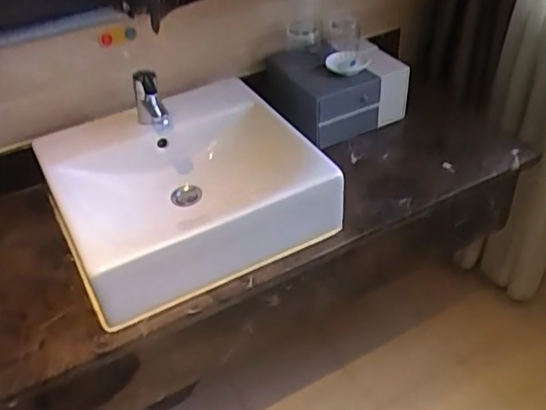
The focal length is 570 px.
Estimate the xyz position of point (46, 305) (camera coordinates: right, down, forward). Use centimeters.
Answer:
(-39.3, 17.5, 100.1)

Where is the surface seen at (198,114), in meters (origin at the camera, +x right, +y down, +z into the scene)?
(-0.154, -0.187, 1.184)

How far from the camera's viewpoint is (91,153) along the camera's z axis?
3.732ft

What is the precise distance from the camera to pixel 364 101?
45.81 inches

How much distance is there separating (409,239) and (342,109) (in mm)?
300

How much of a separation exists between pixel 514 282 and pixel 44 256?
4.129ft

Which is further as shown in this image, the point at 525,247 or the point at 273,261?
the point at 525,247

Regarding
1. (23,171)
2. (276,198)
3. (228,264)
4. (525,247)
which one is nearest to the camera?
(276,198)

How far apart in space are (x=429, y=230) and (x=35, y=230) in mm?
768

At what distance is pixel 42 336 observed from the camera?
93.7 centimetres

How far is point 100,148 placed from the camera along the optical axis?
1.149 metres

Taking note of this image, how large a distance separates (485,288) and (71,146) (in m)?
1.208

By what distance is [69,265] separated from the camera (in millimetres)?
1045

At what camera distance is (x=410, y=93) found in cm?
126.1

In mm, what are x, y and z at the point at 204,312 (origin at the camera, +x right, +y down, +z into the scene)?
(-114, 179, 962)

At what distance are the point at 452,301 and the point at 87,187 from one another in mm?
1086

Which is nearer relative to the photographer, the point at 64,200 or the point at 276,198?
the point at 276,198

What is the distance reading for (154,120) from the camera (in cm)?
109.9

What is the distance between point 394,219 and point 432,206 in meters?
0.081

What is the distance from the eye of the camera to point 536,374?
153.7 centimetres

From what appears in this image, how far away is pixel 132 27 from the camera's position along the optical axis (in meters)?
1.104

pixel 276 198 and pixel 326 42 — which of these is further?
pixel 326 42

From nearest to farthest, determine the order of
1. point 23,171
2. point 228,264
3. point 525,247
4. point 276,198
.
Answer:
point 276,198, point 228,264, point 23,171, point 525,247
